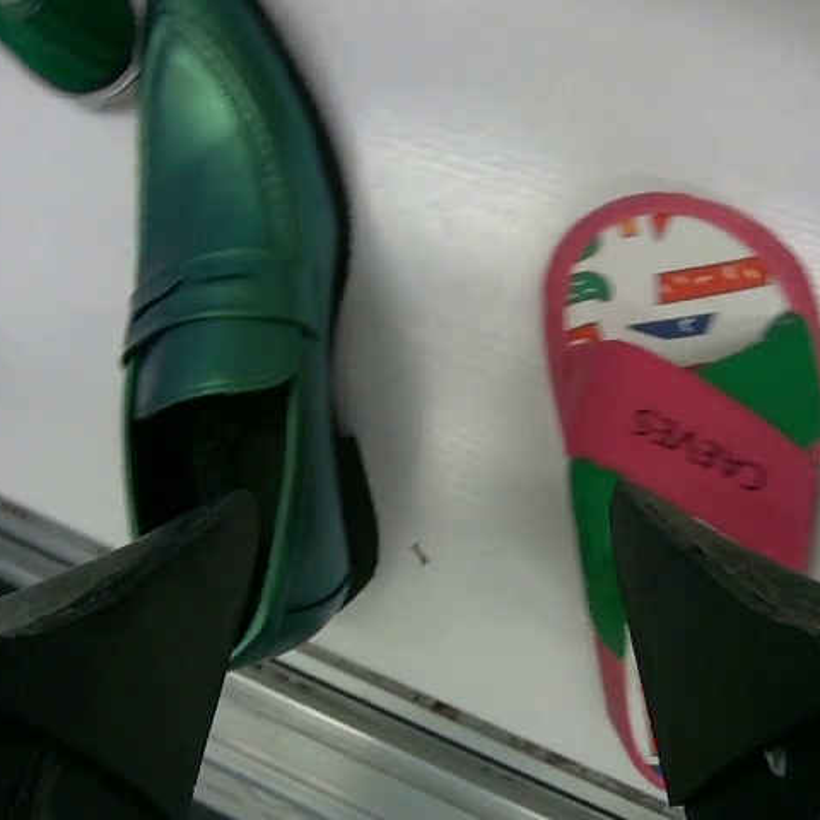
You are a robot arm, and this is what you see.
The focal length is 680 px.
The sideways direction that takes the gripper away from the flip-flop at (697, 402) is left.
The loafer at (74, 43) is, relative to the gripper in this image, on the left.
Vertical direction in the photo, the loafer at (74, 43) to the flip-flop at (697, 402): down.
